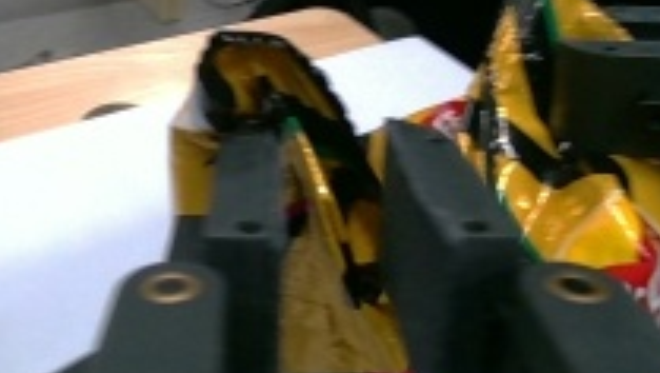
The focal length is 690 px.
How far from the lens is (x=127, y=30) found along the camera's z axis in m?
1.60

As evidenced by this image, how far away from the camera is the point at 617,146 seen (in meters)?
0.14

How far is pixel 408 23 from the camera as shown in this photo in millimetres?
1573

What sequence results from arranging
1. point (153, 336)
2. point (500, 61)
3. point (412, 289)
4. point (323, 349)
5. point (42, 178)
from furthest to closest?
point (42, 178)
point (500, 61)
point (323, 349)
point (412, 289)
point (153, 336)

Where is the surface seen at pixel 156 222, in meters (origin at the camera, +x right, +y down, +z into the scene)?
(-0.087, 0.018, 0.338)

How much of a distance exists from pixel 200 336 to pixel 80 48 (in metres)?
1.59

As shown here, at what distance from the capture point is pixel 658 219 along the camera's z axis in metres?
0.12

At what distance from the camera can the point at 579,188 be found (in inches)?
5.12

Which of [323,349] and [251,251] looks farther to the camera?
[323,349]

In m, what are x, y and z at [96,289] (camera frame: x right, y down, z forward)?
(-0.105, 0.046, 0.300)

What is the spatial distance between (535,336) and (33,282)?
273 millimetres

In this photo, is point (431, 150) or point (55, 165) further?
point (55, 165)

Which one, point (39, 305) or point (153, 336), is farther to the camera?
point (39, 305)

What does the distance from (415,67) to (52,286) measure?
316mm

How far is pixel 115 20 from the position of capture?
63.91 inches

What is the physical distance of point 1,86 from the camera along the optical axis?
423 millimetres

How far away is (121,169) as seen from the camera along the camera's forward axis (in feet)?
1.19

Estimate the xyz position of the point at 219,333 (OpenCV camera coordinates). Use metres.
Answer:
(-0.010, 0.013, 0.062)

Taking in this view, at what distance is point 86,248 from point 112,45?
1.34 metres

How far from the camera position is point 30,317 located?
0.28 m

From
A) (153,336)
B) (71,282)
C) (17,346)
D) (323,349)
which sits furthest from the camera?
(71,282)

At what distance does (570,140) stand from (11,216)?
0.27 m
